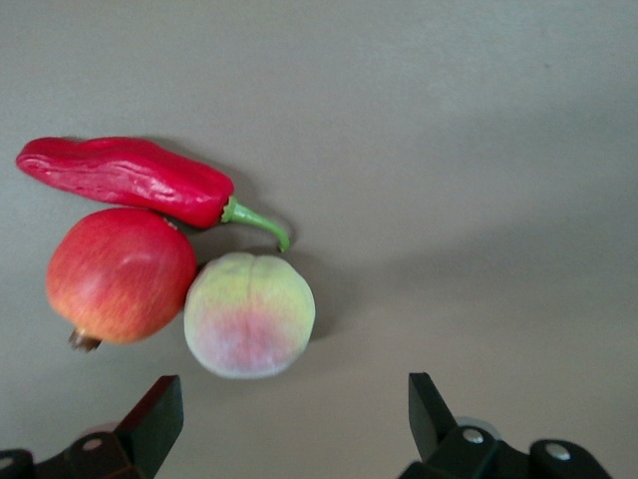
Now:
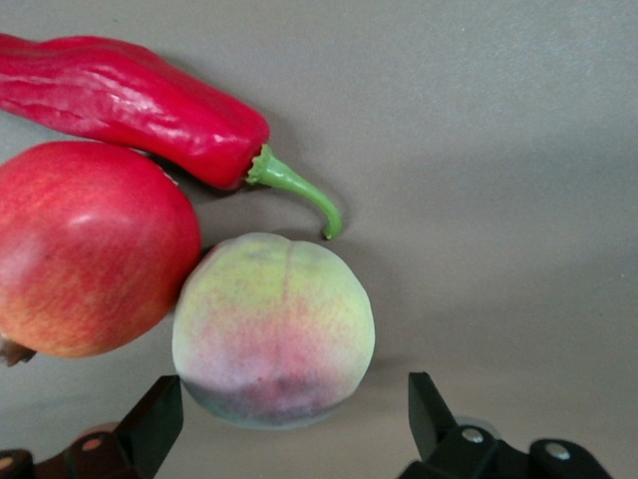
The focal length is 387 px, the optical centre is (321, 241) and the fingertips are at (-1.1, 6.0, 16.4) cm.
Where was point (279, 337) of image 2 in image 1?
[247, 320]
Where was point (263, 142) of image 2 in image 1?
[230, 195]
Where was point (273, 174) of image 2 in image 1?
[238, 215]
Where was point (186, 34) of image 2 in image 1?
[172, 123]
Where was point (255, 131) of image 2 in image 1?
[223, 189]
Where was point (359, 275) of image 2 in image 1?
[304, 273]
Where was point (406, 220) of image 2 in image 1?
[335, 232]
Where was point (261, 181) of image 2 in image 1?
[231, 220]
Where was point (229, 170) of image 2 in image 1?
[209, 216]
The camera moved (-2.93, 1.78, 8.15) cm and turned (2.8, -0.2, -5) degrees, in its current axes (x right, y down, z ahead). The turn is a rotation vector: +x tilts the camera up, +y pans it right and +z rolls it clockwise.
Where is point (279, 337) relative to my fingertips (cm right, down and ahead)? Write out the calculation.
Same point in image 1: (247, 320)
Lens distortion: small
Without the rotation = (247, 320) rotated by (-2.8, 0.2, 5) degrees = (240, 333)
Parallax in x = 240 − 279 = -39 px
Pixels from centre = 240 − 321 = -81 px
Depth = (focal length × move right − pixels from centre × move ahead) / parallax = (387 × (-2.93) − (-81) × 8.15) / (-39) = (-1133.91 − (-660.15)) / (-39) = -473.76 / (-39) = 12.1 cm
Right of the camera = (x − centre x) × depth / focal length = (279 − 321) × 12.1 / 387 = -1.3 cm
Down from the camera = (y − centre y) × depth / focal length = (337 − 241) × 12.1 / 387 = 3.0 cm
From the fingertips = (right, down, depth) − fingertips = (-1.3, 3.0, 12.1) − (-1.1, 6.0, 16.4) = (-0.2, -3.0, -4.3) cm
Would the fingertips close on that exact spot? no
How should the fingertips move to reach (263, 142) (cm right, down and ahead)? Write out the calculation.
Same point in image 1: (230, 195)
Lens distortion: small
Without the rotation = (230, 195) rotated by (-2.8, 0.2, 5) degrees = (235, 206)
Parallax in y = 206 − 142 = 64 px
Pixels from centre = 206 − 241 = -35 px
Depth = (focal length × move down − pixels from centre × move ahead) / parallax = (387 × 1.78 − (-35) × 8.15) / 64 = (688.86 − (-285.25)) / 64 = 974.11 / 64 = 15.2 cm
Right of the camera = (x − centre x) × depth / focal length = (263 − 321) × 15.2 / 387 = -2.3 cm
Down from the camera = (y − centre y) × depth / focal length = (142 − 241) × 15.2 / 387 = -3.9 cm
From the fingertips = (right, down, depth) − fingertips = (-2.3, -3.9, 15.2) − (-1.1, 6.0, 16.4) = (-1.2, -9.9, -1.2) cm
Would the fingertips close on that exact spot? no
